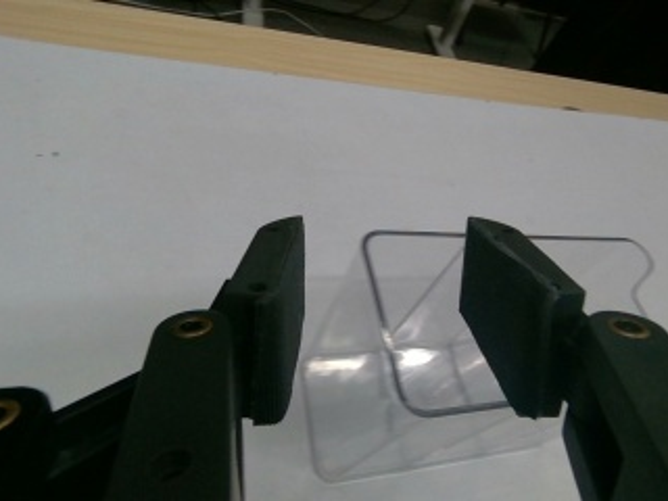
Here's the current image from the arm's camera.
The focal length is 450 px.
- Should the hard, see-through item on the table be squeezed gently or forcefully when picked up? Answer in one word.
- Gently
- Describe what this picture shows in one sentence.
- Two black gripper jaws are spread apart above a white tabletop with a light wood edge, where a clear plastic container sits.
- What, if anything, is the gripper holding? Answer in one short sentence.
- The gripper's jaws are open and are not holding anything.
- What is the depth value of the point at x=186, y=280? Report lengths in meters. Tell me briefly.
- I'd say 0.238 m.
- I need to know which is nearer the camera, the point at x=641, y=134 or the box at x=414, y=366. Tell me briefly.
- The box at x=414, y=366 sits closer.
- How far is the box at x=414, y=366 away from the point at x=186, y=280? Report lengths in meters. Tell me briefly.
- It's about 0.128 m.
- Looking at this photo, what's the depth of the point at x=165, y=270? Report lengths in meters. Tell me briefly.
- Maybe 0.238 m.
